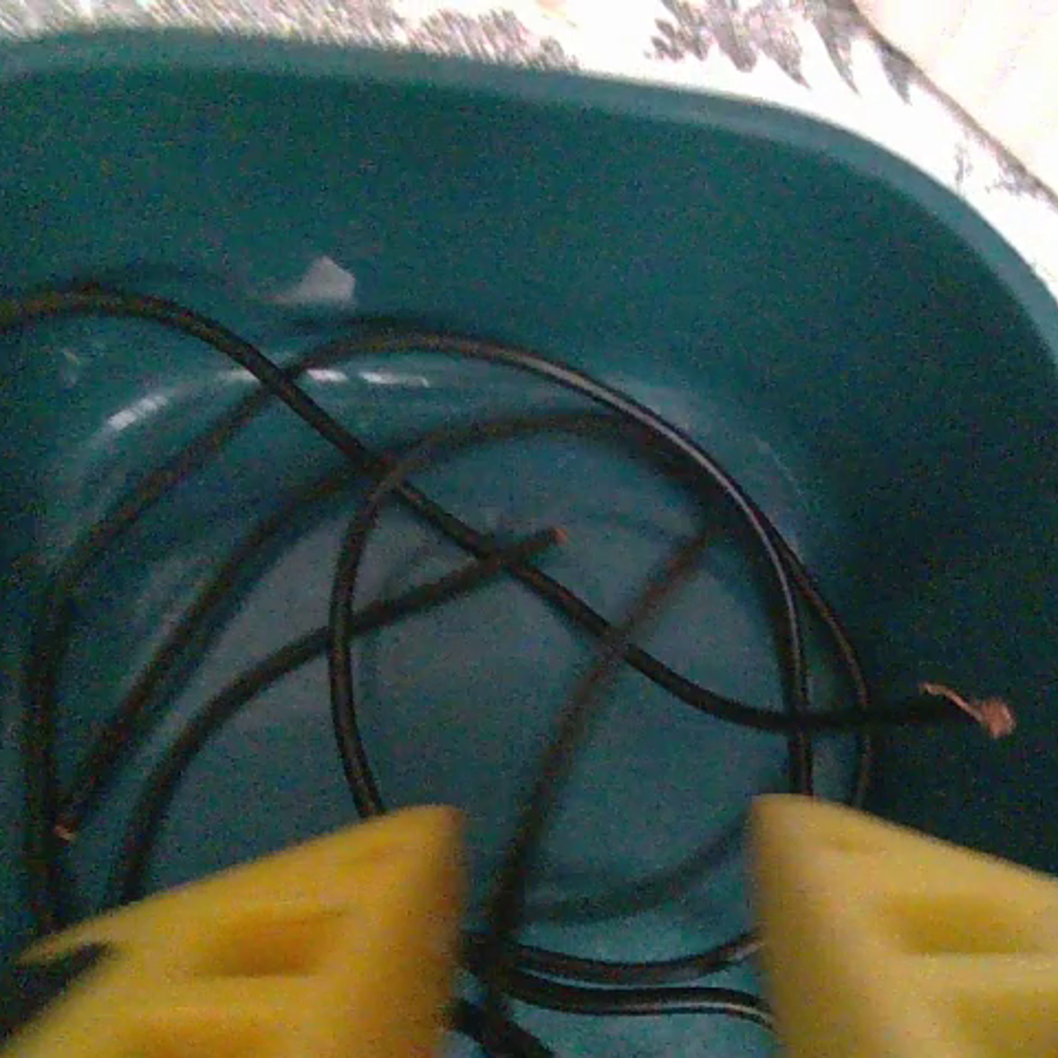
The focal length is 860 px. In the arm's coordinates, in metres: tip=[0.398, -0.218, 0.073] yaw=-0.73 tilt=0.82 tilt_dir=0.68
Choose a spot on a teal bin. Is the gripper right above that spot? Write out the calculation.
Teal bin: at (728, 258)
Where the gripper would land: (554, 846)
Error right in the picture ≈ 0.019 m
Error up in the picture ≈ 0.080 m
Picture right, in the arm's axes = (cos(yaw), sin(yaw)) = (cos(-0.73), sin(-0.73)) = (0.745, -0.667)
Picture up, in the arm's axes = (-sin(yaw), cos(yaw)) = (0.667, 0.745)
Move = error right × picture right + error up × picture up = 0.019 × (0.745, -0.667) + 0.080 × (0.667, 0.745) = (0.068, 0.047) m
Goal = tip + move = (0.398, -0.218) + (0.068, 0.047) = (0.466, -0.171) m
Distance to move = √(0.068² + 0.047²) = 0.083 m
Lined up (within 0.02 m)? 0.083 ≥ 0.02, so no
